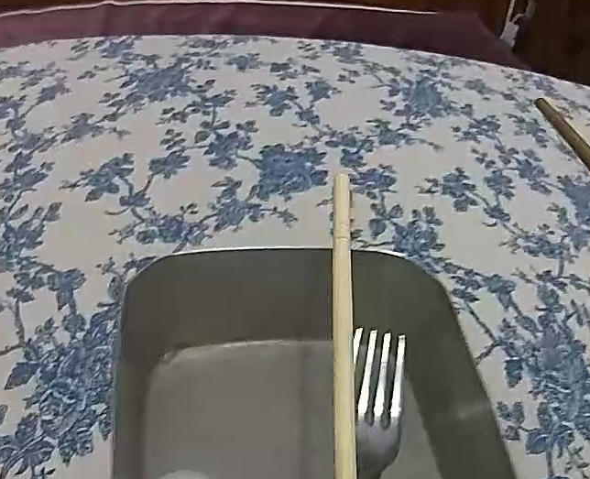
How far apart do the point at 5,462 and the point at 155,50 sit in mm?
434

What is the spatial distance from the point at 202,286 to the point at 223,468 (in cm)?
7.2

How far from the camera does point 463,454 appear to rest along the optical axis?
7.42 inches

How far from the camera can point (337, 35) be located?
949 millimetres

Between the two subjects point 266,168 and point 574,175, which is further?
point 574,175

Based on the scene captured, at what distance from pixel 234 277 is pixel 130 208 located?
0.422 ft

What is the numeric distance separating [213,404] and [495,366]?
135mm

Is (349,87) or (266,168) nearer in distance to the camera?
(266,168)

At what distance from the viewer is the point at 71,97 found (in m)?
0.439

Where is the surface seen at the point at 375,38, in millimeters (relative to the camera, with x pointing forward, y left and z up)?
(963, -133, 367)

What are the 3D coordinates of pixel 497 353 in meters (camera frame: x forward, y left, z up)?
(0.264, -0.100, -0.054)

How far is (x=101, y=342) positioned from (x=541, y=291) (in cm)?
23.7

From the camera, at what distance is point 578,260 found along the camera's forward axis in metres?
0.336

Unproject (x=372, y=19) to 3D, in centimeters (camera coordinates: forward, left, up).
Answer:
(104.8, -14.0, 44.0)

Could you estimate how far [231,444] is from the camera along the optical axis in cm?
20.8

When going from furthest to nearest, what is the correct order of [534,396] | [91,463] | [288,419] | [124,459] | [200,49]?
[200,49], [534,396], [288,419], [91,463], [124,459]

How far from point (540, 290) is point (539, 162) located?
17.4 centimetres

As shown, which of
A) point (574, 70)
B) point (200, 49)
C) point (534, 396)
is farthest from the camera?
point (574, 70)

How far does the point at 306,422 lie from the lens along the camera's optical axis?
21.9 centimetres

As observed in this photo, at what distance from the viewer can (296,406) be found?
0.737ft

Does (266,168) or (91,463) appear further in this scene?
(266,168)

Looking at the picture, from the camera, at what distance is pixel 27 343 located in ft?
0.788

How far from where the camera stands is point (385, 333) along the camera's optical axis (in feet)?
0.771
